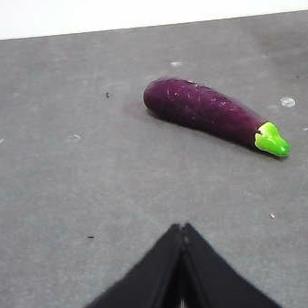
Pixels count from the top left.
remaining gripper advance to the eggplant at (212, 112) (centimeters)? 27.2 cm.
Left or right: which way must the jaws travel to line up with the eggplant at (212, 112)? Right, I think.
